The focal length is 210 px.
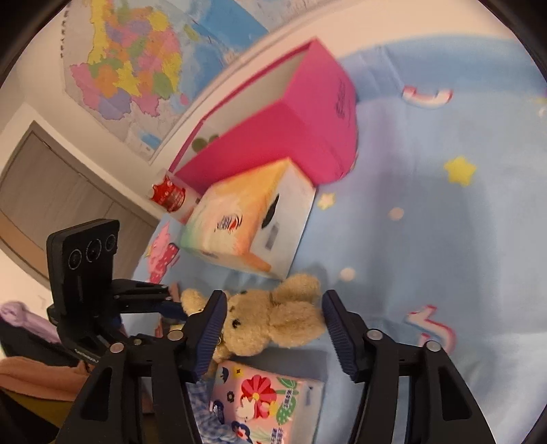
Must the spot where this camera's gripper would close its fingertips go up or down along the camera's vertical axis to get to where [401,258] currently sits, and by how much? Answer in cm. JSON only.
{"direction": "up", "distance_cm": 2.6}

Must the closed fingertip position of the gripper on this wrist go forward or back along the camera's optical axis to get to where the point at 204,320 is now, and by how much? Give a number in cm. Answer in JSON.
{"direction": "back", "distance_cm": 4.0}

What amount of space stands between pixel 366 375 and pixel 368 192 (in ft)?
0.44

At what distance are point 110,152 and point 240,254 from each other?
118.7 cm

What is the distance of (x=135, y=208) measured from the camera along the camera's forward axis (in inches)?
51.56

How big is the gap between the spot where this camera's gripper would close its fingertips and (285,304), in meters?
0.009

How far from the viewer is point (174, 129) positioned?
49.5 cm

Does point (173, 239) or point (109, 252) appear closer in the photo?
point (109, 252)

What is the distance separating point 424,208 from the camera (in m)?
0.11

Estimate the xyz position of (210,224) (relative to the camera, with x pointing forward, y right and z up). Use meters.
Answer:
(0.175, -0.055, 0.014)

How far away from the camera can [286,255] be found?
16.3cm

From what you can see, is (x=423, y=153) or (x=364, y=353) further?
(x=423, y=153)

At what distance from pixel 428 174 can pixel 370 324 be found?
0.378 ft

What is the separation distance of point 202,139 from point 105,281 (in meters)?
0.27

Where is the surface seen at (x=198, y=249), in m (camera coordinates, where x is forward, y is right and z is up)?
(0.186, -0.071, -0.009)

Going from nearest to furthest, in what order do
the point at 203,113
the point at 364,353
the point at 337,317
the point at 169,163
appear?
1. the point at 364,353
2. the point at 337,317
3. the point at 203,113
4. the point at 169,163

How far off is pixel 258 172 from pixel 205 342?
0.14 meters

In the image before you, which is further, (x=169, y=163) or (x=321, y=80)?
(x=169, y=163)

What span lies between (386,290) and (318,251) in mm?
63

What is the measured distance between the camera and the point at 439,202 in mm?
108

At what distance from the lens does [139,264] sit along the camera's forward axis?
1.705 ft

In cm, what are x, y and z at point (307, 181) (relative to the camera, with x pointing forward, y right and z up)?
(18.2, 2.9, 5.3)

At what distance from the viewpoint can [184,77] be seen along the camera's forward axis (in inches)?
12.29

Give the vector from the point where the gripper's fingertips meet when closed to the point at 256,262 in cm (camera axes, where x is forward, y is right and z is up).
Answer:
(1.5, -1.4, 2.1)

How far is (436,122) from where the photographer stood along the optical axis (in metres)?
0.13

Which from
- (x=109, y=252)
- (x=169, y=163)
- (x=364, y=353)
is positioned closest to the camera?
(x=364, y=353)

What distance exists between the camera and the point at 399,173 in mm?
140
